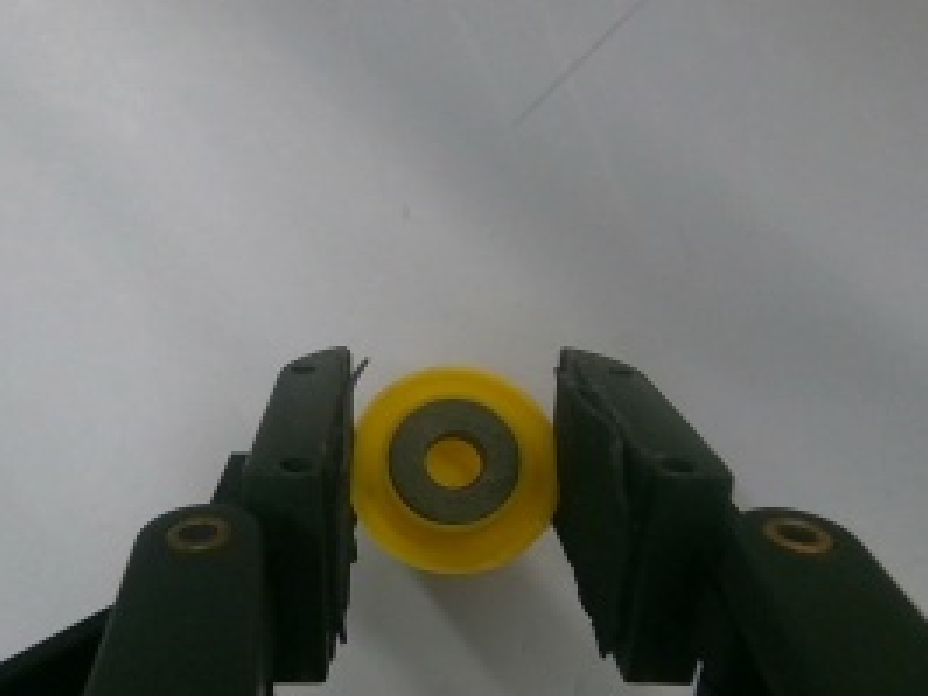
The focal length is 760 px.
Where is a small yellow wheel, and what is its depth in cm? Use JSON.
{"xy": [456, 466], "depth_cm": 9.0}
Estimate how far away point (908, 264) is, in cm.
14.0
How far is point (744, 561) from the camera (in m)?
0.066
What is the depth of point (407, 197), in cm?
15.1
